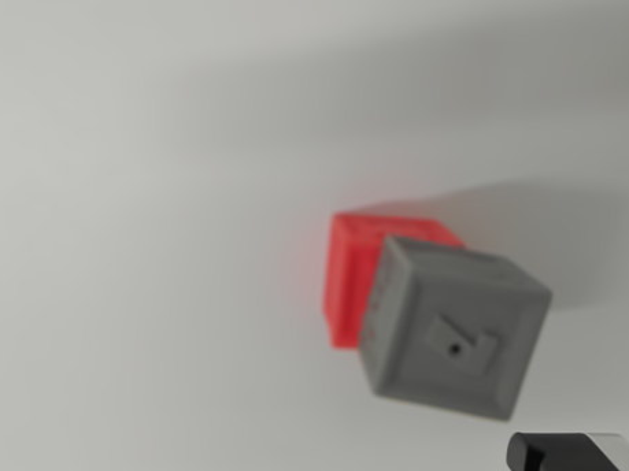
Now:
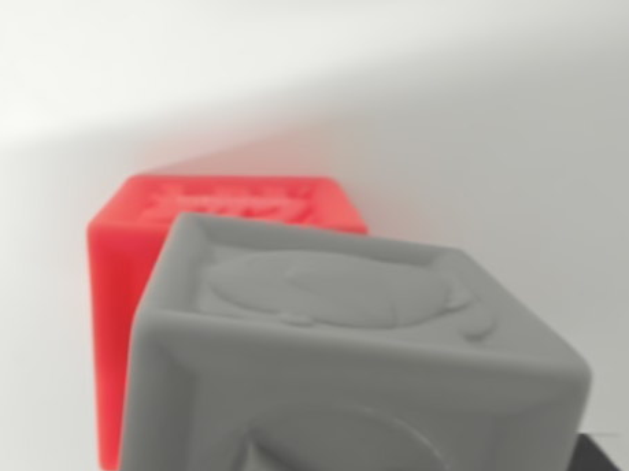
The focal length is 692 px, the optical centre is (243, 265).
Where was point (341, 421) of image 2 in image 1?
[469, 304]
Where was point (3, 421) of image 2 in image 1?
[249, 336]
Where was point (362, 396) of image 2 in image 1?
[477, 296]
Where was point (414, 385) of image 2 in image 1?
[494, 294]
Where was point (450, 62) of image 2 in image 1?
[499, 168]
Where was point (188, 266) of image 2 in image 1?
[409, 253]
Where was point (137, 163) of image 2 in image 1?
[338, 207]
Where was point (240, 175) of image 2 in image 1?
[389, 216]
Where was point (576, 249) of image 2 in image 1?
[557, 264]
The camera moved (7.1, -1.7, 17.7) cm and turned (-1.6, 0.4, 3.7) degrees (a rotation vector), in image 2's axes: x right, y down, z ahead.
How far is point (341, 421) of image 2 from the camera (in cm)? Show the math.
Match in image 1: (469, 304)
Lens distortion: small
Corrected for the turn = (469, 304) rotated by (1.6, -0.4, -3.7) degrees = (465, 270)
Shift in y = 270 - 421 = -151 px
Pixels from centre = 270 - 265 = 5 px
Depth = (focal length * move down - pixels from centre * move ahead) / shift = (692 * (-1.7) - 5 * 17.7) / (-151) = (-1176.4 - 88.5) / (-151) = -1264.9 / (-151) = 8.4 cm
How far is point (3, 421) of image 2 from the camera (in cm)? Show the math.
Match in image 1: (249, 336)
Lens distortion: small
Corrected for the turn = (249, 336) rotated by (1.6, -0.4, -3.7) degrees = (248, 316)
Shift in x = 248 - 3 = 245 px
Pixels from centre = 248 - 243 = 5 px
Depth = (focal length * move right - pixels from centre * move ahead) / shift = (692 * 7.1 - 5 * 17.7) / 245 = (4913.2 - 88.5) / 245 = 4824.7 / 245 = 19.7 cm
